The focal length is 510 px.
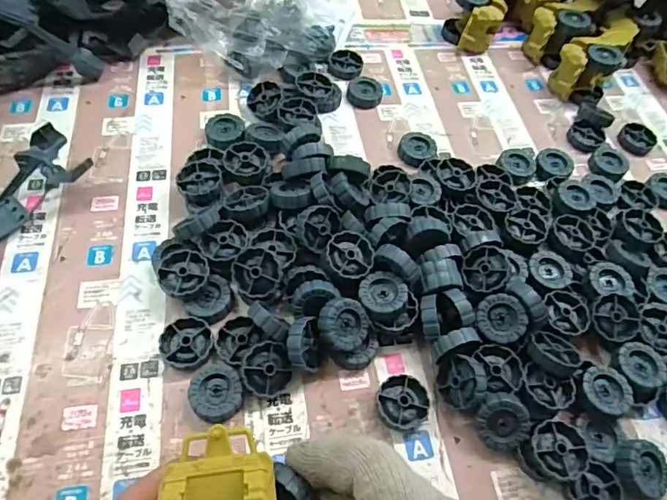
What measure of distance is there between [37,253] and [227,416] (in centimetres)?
22.0

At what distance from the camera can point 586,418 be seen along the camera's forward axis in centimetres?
37.5

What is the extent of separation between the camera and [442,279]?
0.401 metres

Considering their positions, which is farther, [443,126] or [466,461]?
[443,126]

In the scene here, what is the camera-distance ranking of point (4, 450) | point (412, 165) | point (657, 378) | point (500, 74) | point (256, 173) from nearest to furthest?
point (4, 450), point (657, 378), point (256, 173), point (412, 165), point (500, 74)

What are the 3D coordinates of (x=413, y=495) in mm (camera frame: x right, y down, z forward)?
(36, 111, 229)

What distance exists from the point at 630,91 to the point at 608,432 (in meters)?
0.441

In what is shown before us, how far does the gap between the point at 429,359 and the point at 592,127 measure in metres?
0.341

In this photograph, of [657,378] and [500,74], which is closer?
[657,378]

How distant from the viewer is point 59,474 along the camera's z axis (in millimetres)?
341

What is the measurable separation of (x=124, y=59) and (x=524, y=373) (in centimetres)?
51.4

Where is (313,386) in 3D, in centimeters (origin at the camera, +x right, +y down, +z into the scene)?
(-1.5, 10.3, 38.4)

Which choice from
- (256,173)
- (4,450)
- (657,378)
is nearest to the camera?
(4,450)

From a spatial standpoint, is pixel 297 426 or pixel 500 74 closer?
pixel 297 426

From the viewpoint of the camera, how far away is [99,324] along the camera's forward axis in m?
0.398

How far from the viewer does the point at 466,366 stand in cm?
37.6

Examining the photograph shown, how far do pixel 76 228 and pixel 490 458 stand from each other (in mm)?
386

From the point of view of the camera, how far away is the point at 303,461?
0.862 ft

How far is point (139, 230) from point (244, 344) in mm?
149

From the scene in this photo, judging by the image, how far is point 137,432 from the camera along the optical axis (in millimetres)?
357

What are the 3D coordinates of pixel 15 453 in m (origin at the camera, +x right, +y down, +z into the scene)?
(-0.215, 0.138, 0.346)

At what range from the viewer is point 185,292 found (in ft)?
1.284

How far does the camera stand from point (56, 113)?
52.0 centimetres
